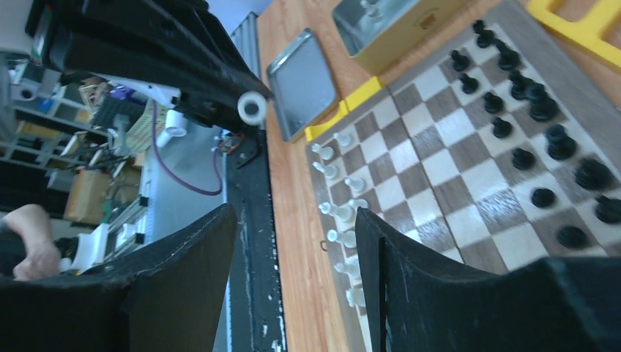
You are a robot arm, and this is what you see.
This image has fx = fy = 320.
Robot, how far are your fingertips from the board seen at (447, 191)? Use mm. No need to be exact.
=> 199 mm
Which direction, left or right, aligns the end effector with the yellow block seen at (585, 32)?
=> Right
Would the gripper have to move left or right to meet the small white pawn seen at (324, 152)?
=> Right
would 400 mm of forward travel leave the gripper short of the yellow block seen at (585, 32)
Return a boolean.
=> False
